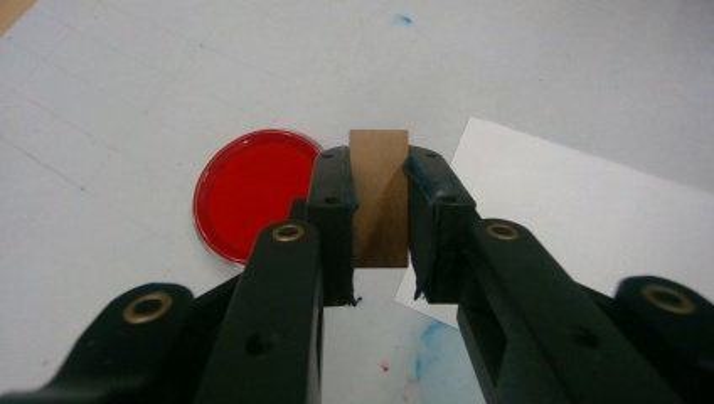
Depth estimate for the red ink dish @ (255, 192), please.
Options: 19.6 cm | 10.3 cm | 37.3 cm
19.6 cm

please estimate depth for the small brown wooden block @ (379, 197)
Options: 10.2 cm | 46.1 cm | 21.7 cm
10.2 cm

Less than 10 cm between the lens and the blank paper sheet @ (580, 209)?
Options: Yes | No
No

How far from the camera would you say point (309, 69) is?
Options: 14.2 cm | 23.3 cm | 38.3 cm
23.3 cm

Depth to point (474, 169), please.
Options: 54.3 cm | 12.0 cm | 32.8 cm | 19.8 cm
19.8 cm

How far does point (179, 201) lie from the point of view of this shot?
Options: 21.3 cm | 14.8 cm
21.3 cm

